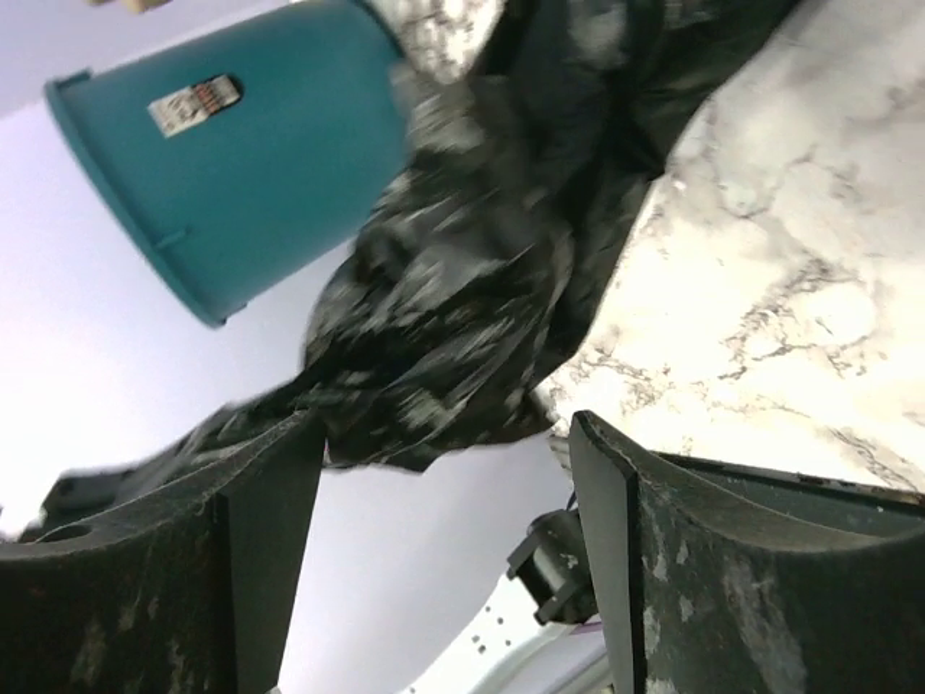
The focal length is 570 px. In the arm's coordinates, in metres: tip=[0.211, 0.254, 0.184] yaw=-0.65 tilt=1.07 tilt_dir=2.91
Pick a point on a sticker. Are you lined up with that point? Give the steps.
Sticker: pixel (184, 109)
Where the gripper would land if lowered straight down: (913, 141)
Offset right in the image ≈ -0.356 m
Offset up in the image ≈ -0.194 m (as if seen from straight overhead; perspective puts the point's pixel above the landing spot)
Image right, in the arm's axes = (cos(yaw), sin(yaw)) = (cos(-0.65), sin(-0.65)) = (0.796, -0.605)
Image up, in the arm's axes = (-sin(yaw), cos(yaw)) = (0.605, 0.796)
Move = offset right * image right + offset up * image up = -0.356 * (0.796, -0.605) + (-0.194) * (0.605, 0.796) = (-0.401, 0.061) m
Goal = tip + move = (0.211, 0.254) + (-0.401, 0.061) = (-0.190, 0.315) m
Distance to move = sqrt((-0.401)^2 + 0.061^2) = 0.406 m
Lined up (within 0.02 m)? 0.406 >= 0.02, so no
